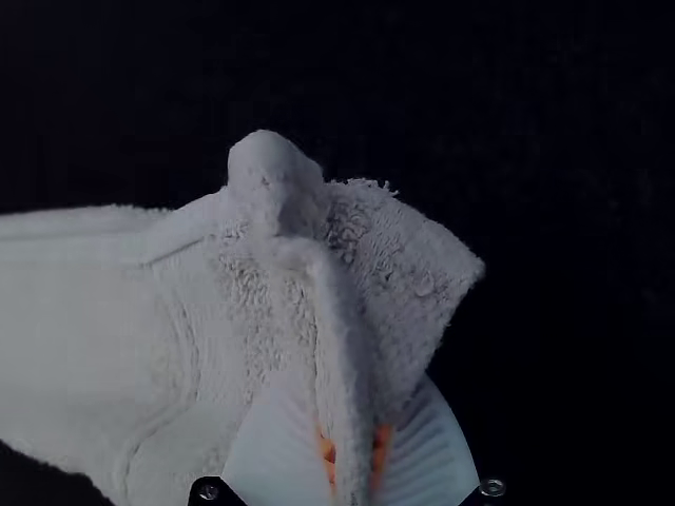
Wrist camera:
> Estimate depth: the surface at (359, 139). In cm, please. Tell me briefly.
From where the picture was taken, the surface at (359, 139) is about 16.2cm away.
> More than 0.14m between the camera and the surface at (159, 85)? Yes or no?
Yes
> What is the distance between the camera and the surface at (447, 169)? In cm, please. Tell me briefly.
The camera is separated from the surface at (447, 169) by 14.8cm.
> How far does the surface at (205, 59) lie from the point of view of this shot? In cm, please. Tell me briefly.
In this image, the depth of the surface at (205, 59) is roughly 20.1cm.
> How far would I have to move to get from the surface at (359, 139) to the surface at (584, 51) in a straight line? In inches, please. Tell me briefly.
Straight-line distance, the surface at (359, 139) to the surface at (584, 51): 2.8in.
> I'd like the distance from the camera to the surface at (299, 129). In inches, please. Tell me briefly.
The depth of the surface at (299, 129) is 6.8in.
